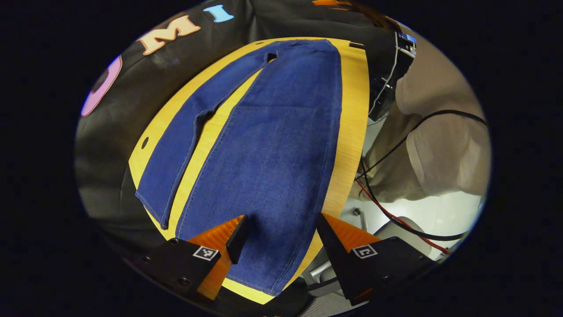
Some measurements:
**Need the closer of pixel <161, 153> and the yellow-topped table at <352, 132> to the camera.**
the yellow-topped table at <352, 132>

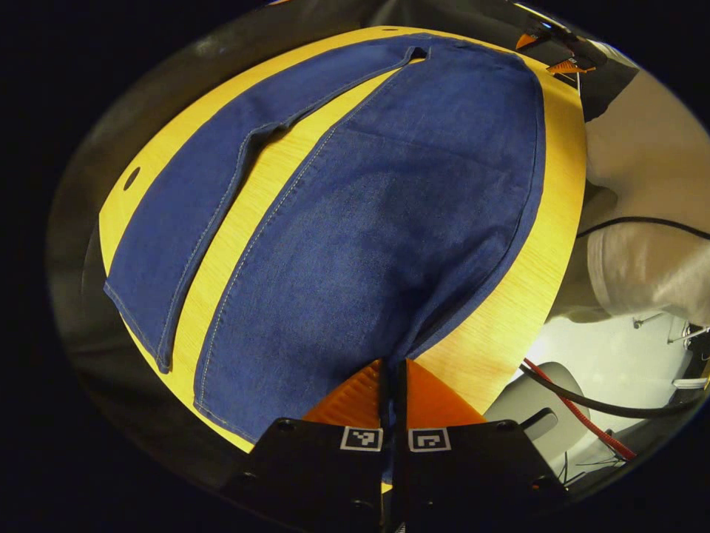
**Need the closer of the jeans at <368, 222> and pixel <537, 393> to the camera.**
the jeans at <368, 222>

